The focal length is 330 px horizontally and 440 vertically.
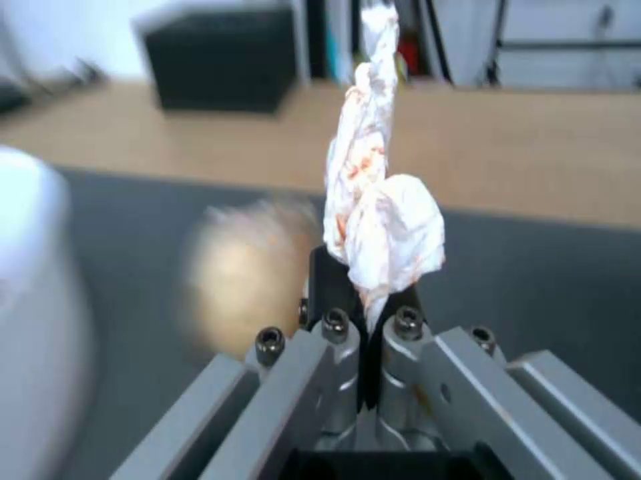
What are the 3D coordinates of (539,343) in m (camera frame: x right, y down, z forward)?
(0.145, 0.052, 0.212)

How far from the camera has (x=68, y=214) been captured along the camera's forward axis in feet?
1.105

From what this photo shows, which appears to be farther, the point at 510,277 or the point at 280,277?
the point at 510,277

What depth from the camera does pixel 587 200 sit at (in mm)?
310

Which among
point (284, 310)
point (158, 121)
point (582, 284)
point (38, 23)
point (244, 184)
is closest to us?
point (284, 310)

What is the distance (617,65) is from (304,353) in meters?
3.206

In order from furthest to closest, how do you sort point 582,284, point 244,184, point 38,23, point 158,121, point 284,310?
1. point 38,23
2. point 158,121
3. point 244,184
4. point 582,284
5. point 284,310

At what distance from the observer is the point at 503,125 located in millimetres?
414

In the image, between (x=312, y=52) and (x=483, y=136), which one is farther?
(x=312, y=52)

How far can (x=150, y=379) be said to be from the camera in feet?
0.695

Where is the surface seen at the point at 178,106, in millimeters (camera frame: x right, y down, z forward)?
(-222, -156, 508)

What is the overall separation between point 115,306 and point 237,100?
0.986 feet

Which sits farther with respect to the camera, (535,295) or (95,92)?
(95,92)

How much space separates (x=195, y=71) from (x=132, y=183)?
0.563 ft

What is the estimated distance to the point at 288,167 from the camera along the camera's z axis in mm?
377

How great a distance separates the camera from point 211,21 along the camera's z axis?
458 mm

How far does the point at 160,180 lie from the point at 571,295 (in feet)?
1.316

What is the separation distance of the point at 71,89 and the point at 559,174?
749mm

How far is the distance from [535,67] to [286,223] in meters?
2.899

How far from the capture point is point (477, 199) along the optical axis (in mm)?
318

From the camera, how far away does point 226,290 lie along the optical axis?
7.51 inches

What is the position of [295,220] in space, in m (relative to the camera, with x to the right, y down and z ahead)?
(-0.017, -0.009, 0.218)

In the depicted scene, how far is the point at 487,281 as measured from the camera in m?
0.248
